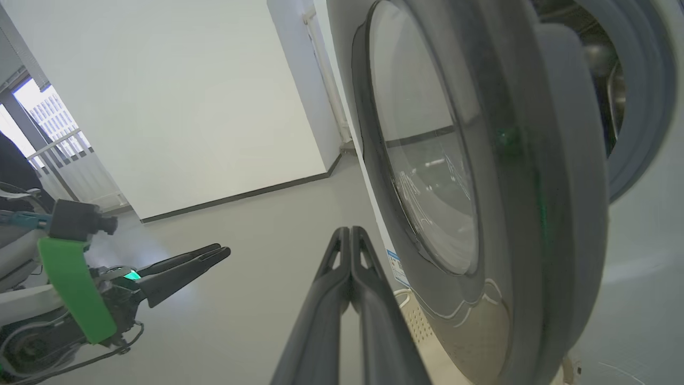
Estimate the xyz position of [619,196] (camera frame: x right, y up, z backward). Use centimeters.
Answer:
(28.1, -0.4, -25.1)

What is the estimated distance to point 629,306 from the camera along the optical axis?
27.4 cm

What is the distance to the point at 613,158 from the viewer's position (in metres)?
0.241

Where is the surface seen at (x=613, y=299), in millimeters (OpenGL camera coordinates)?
(315, -123, -286)

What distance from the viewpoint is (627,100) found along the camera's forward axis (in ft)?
0.707

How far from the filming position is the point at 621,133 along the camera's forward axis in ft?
0.751

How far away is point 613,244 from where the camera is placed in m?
0.273

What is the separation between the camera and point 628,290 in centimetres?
26.8

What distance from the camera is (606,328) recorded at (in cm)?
30.8

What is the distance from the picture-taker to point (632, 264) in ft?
0.842

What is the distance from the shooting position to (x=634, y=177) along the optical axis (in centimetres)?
23.7
